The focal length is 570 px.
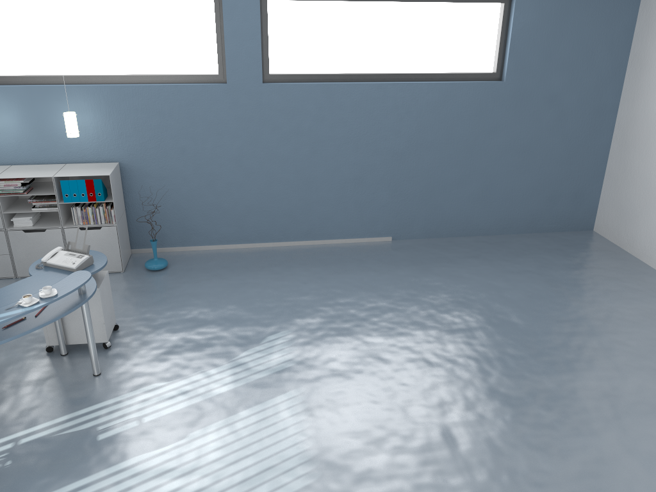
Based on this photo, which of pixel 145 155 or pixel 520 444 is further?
pixel 145 155

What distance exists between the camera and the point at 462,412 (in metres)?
4.30

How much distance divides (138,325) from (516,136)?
16.4 ft

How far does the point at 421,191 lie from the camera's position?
23.7 ft

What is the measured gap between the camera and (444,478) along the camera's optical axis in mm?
3698

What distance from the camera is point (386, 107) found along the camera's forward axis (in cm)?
675

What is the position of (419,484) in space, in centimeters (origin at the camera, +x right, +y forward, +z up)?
(59, 365, -153)

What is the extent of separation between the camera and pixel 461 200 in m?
7.37

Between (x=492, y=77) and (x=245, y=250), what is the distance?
12.1 ft

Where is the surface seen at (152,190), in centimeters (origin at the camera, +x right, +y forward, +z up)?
(-208, 671, 65)

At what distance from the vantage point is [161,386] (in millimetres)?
4552

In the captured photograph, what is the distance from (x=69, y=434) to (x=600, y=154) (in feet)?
22.5

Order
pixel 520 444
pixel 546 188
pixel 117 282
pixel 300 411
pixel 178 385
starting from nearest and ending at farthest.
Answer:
1. pixel 520 444
2. pixel 300 411
3. pixel 178 385
4. pixel 117 282
5. pixel 546 188

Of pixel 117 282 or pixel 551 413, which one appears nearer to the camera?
pixel 551 413

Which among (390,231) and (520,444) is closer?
(520,444)

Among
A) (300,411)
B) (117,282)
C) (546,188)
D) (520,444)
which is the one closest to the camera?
(520,444)

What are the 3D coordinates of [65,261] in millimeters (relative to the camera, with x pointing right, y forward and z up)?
(-2200, 4765, -132)

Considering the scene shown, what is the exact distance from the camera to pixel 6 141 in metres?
6.26

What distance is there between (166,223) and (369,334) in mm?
3032

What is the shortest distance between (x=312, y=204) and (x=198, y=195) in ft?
4.53

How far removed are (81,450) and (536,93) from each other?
6173 millimetres

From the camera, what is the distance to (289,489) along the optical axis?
3.60 m

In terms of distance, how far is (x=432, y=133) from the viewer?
22.9ft
